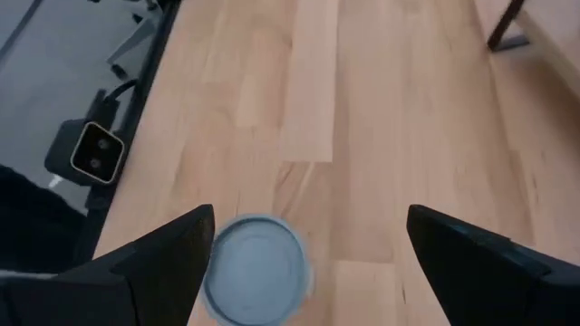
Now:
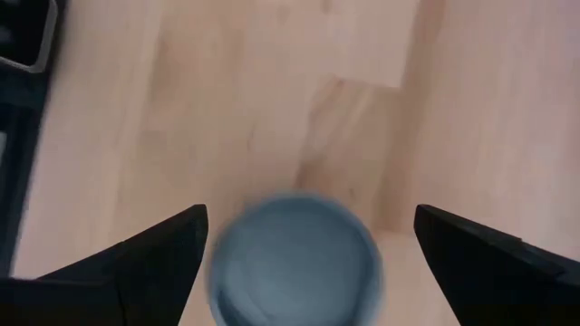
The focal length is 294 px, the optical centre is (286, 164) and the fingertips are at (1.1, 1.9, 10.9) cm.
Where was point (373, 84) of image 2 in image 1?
[314, 161]
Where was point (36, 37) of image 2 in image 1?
[113, 165]
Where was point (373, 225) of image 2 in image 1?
[328, 256]
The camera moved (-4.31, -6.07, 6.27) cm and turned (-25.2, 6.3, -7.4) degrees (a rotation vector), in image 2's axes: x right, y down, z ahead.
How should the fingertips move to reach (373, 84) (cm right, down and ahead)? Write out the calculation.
In image 1: (314, 161)
Lens distortion: small
With the camera's turn undone = (314, 161) rotated by (25.2, -6.3, 7.4) degrees = (292, 25)
Parallax in x = 292 - 373 = -81 px
Pixels from centre = 292 - 286 = 6 px
Depth = (focal length * move right - pixels from centre * move ahead) / parallax = (294 * (-4.31) - 6 * 6.27) / (-81) = (-1267.14 - 37.62) / (-81) = -1304.76 / (-81) = 16.1 cm
Right of the camera = (x - centre x) * depth / focal length = (373 - 286) * 16.1 / 294 = 4.8 cm
Down from the camera = (y - centre y) * depth / focal length = (84 - 164) * 16.1 / 294 = -4.4 cm
Offset = (right, down, depth) - fingertips = (4.8, -4.4, 16.1) - (1.1, 1.9, 10.9) = (3.7, -6.3, 5.2) cm
Between the fingers? no
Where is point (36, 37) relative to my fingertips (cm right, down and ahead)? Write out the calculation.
In image 1: (113, 165)
Lens distortion: small
With the camera's turn undone = (113, 165) rotated by (25.2, -6.3, 7.4) degrees = (50, -10)
Parallax in y = -10 - 37 = -47 px
Pixels from centre = -10 - 164 = -174 px
Depth = (focal length * move down - pixels from centre * move ahead) / parallax = (294 * (-6.07) - (-174) * 6.27) / (-47) = (-1784.58 - (-1090.98)) / (-47) = -693.6 / (-47) = 14.8 cm
Right of the camera = (x - centre x) * depth / focal length = (36 - 286) * 14.8 / 294 = -12.6 cm
Down from the camera = (y - centre y) * depth / focal length = (37 - 164) * 14.8 / 294 = -6.4 cm
Offset = (right, down, depth) - fingertips = (-12.6, -6.4, 14.8) - (1.1, 1.9, 10.9) = (-13.7, -8.3, 3.9) cm
Between the fingers? no
